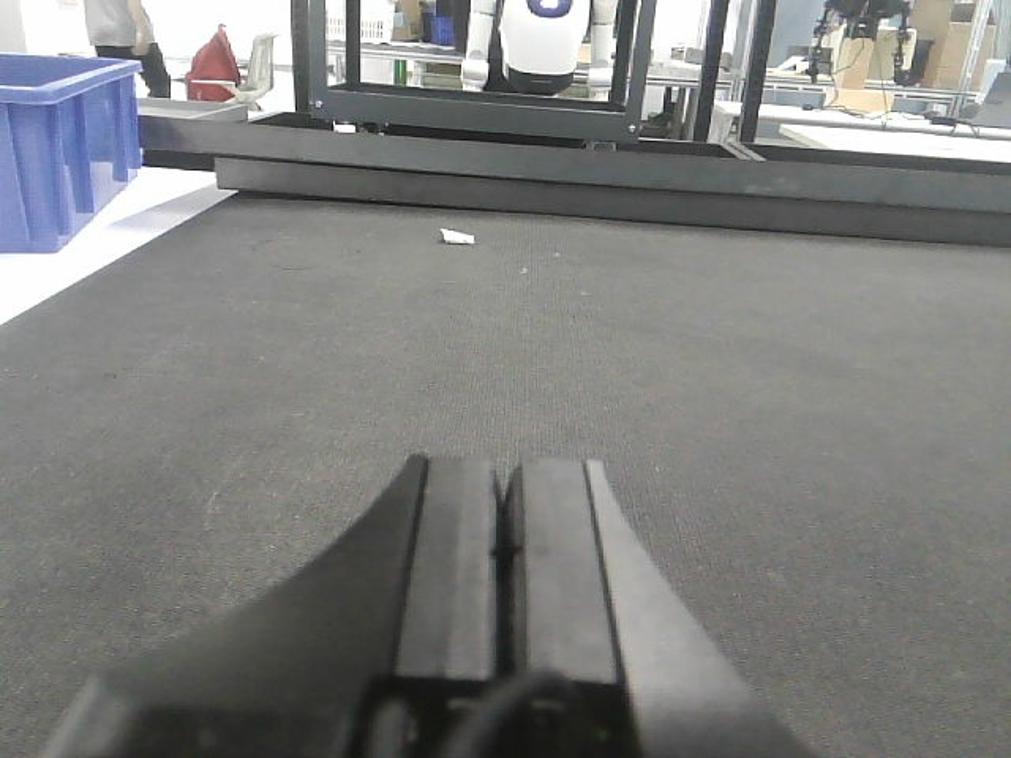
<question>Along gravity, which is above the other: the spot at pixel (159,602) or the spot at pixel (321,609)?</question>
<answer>The spot at pixel (321,609)</answer>
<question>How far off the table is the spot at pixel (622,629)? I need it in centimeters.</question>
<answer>Approx. 15.6 cm</answer>
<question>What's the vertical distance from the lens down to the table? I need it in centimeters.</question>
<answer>Approx. 21.2 cm</answer>
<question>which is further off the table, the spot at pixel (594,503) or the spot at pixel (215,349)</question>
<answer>The spot at pixel (594,503)</answer>
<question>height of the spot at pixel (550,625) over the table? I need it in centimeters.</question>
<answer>Approx. 15.5 cm</answer>
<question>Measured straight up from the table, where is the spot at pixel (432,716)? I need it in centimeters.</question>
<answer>Approx. 15.5 cm</answer>
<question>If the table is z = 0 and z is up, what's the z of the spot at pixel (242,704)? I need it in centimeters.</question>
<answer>Approx. 16.2 cm</answer>
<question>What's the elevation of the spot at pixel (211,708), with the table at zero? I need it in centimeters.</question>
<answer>Approx. 16.2 cm</answer>
